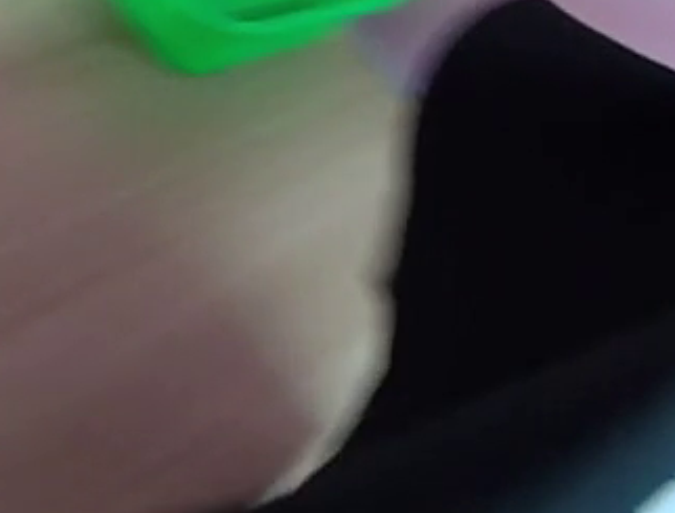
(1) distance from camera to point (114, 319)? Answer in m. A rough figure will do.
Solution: 0.57 metres
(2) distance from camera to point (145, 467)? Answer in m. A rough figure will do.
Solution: 0.54 metres
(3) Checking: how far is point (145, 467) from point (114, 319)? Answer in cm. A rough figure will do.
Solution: 10 centimetres
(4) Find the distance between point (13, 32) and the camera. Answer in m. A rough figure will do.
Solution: 0.65 metres
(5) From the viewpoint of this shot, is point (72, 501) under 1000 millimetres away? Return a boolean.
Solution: true
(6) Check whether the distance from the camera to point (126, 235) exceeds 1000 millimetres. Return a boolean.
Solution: false
